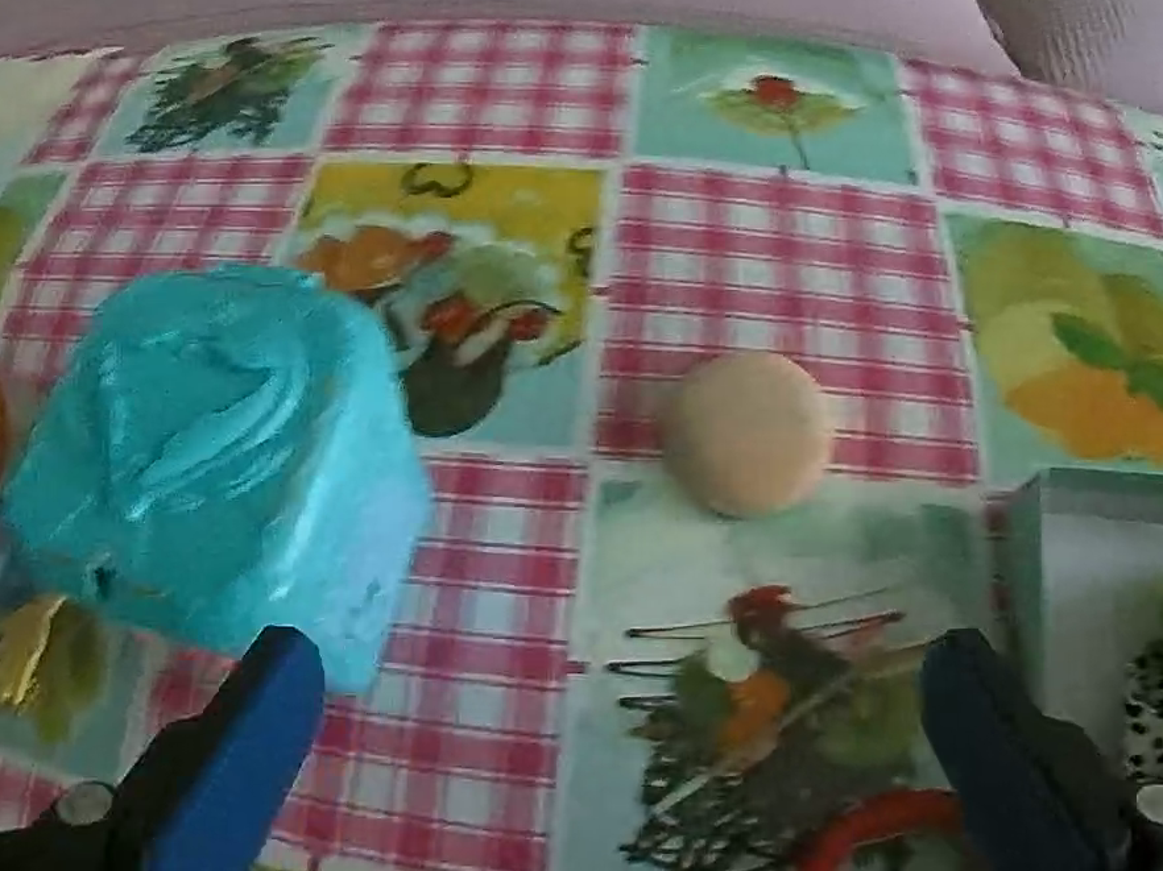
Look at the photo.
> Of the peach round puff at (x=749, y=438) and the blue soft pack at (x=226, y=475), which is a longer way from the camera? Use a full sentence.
Comparing how far the peach round puff at (x=749, y=438) and the blue soft pack at (x=226, y=475) are from the camera, the farther is the peach round puff.
